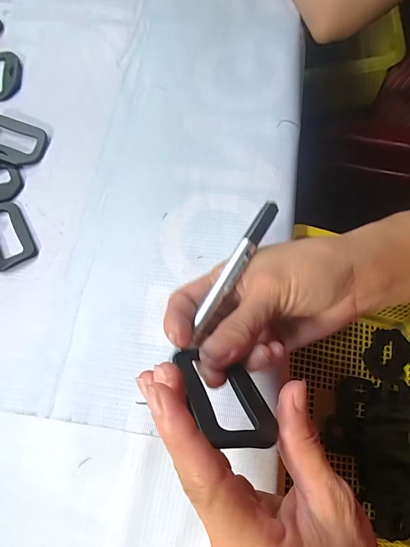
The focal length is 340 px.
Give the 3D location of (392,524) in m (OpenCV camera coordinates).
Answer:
(0.198, 0.267, 0.307)

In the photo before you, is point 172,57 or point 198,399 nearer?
point 198,399

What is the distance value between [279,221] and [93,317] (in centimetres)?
17.2

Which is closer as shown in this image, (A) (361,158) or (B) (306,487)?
(B) (306,487)

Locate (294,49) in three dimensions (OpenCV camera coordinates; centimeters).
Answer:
(8.8, -20.6, 38.5)

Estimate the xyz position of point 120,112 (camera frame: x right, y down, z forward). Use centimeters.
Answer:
(-7.8, -14.0, 36.0)

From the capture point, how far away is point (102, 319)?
0.26m

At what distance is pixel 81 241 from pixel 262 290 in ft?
0.58

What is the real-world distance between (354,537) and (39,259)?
0.931 ft

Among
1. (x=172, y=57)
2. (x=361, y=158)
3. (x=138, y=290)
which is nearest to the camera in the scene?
(x=138, y=290)

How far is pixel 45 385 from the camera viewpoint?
240 mm

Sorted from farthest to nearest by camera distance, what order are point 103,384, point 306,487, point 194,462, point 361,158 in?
point 361,158, point 103,384, point 306,487, point 194,462

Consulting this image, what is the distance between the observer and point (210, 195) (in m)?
0.31

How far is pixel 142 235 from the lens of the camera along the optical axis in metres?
0.29

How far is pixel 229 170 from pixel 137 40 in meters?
0.18

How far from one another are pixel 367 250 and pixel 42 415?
23.8 cm

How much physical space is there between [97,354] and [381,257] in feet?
0.66

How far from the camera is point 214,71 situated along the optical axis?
378 millimetres

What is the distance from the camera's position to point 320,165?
62.0cm

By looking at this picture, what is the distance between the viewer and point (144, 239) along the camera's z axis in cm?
29.3

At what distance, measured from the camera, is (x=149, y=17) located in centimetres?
41.0

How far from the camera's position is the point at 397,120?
0.64m

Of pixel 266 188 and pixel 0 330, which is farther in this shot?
pixel 266 188
